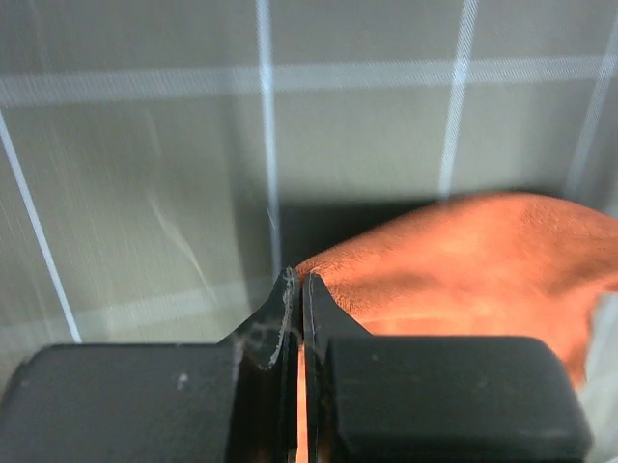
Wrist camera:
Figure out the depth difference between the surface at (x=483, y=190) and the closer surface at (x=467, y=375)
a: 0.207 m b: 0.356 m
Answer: a
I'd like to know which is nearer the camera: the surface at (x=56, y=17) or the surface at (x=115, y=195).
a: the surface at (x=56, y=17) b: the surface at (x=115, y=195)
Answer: a
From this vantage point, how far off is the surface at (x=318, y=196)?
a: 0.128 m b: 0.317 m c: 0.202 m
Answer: c
